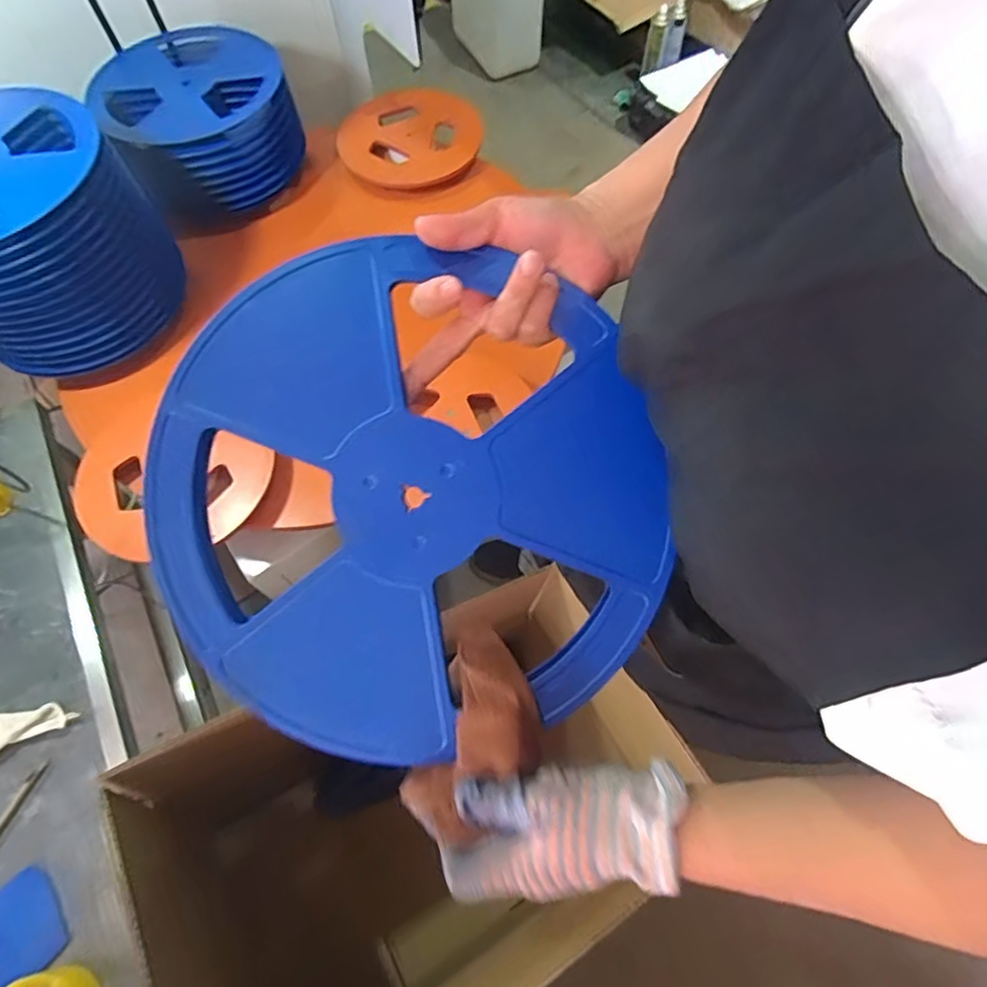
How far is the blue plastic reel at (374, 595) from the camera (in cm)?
36.5
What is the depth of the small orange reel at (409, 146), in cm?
112.5
